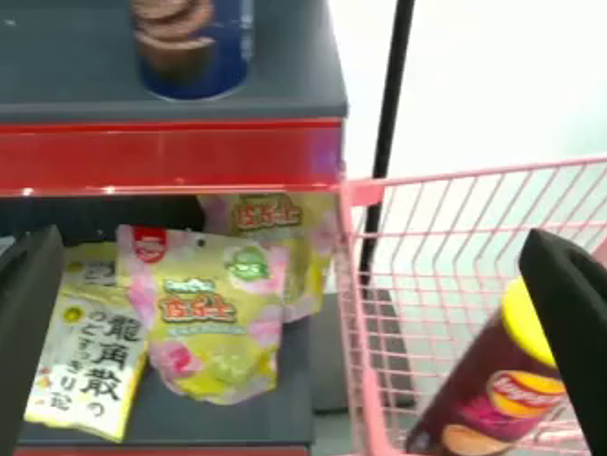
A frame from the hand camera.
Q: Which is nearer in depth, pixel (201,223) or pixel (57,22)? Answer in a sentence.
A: That would be pixel (57,22).
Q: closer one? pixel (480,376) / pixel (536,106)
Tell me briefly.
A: Pixel (480,376), I think.
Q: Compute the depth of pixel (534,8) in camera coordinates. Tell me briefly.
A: Estimated at 253.9 centimetres.
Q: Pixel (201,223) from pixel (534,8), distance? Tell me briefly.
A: Around 224.5 centimetres, point to point.
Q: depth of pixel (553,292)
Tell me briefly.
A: 12.1 centimetres.
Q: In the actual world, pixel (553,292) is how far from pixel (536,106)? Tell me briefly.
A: Best guess: 216.5 centimetres.
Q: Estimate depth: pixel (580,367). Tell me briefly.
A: Approximately 11.2 centimetres.
